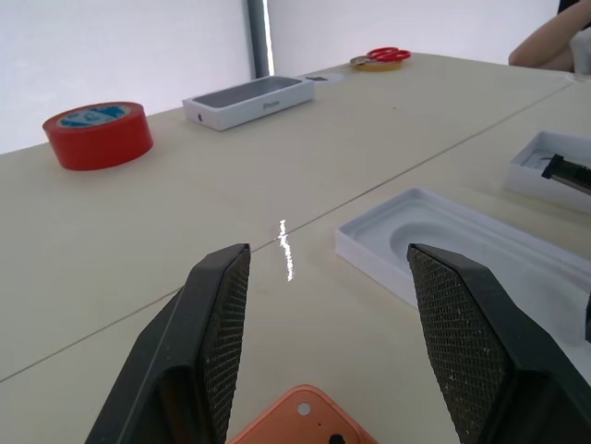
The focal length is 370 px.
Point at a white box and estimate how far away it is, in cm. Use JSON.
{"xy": [226, 108], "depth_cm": 49.8}
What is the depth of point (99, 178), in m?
0.425
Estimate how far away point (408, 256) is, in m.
0.106
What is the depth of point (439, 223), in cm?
28.7
